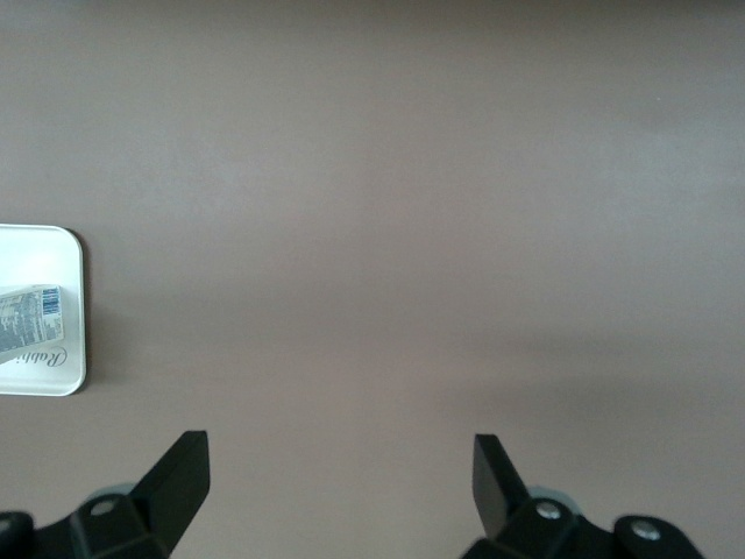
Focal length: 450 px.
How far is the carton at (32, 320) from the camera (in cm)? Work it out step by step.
Actual size ≈ 7.8 cm
Endpoints: (32, 285), (32, 351)
Size in pixels = 351 - 285 = 66 px
Distance = focal length × actual size / size in pixels = 450 × 7.8 / 66 = 53.2 cm
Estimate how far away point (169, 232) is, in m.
0.56
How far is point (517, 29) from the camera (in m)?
0.53
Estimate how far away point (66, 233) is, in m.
0.56
